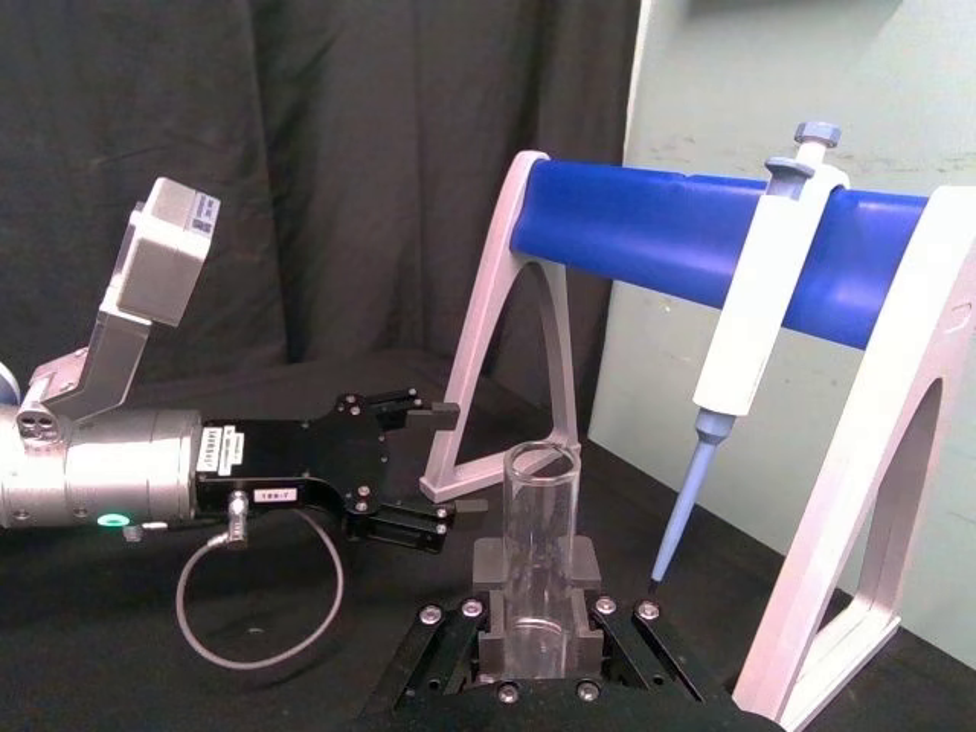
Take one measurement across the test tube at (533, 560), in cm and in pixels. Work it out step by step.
True span: about 1.5 cm
Edges: (505, 560), (571, 560)
Span in pixels = 571 - 505 = 66 px
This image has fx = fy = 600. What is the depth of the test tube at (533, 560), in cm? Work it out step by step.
Distance = focal length * true span / span in pixels = 600 * 1.5 / 66 = 13.6 cm
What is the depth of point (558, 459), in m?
0.14
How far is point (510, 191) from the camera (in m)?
0.45
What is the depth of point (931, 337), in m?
0.24
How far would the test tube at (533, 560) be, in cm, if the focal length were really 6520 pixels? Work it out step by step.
Distance = focal length * true span / span in pixels = 6520 * 1.5 / 66 = 148.2 cm
